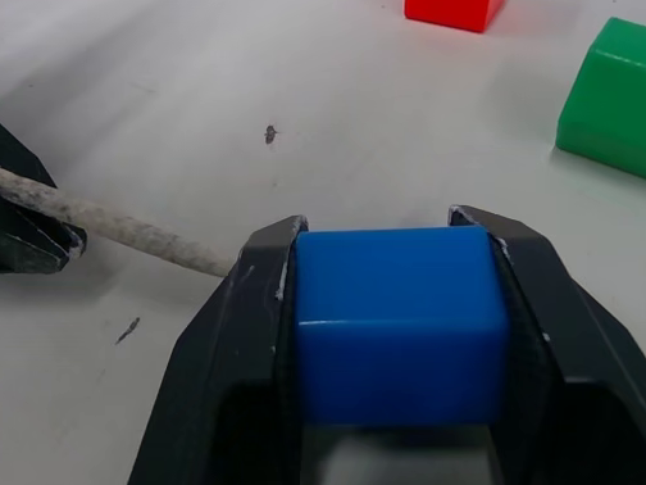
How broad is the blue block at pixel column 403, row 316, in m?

0.028 m

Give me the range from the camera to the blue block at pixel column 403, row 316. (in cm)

6.6 cm

